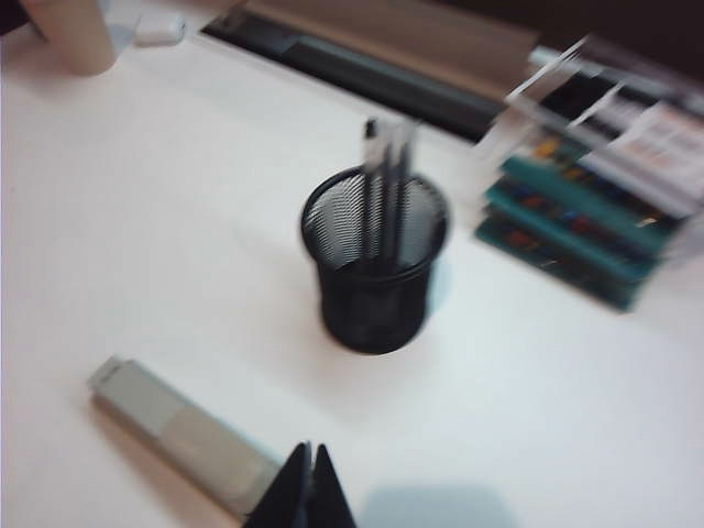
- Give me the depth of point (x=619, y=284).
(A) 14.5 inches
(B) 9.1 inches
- A
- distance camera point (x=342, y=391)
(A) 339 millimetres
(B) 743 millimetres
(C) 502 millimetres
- A
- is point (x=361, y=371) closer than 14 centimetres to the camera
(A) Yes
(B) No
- B
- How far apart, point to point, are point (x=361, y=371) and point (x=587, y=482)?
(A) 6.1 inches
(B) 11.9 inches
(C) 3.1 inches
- A
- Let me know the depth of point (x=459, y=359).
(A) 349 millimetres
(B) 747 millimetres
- A
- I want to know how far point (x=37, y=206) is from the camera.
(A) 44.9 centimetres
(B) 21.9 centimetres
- A
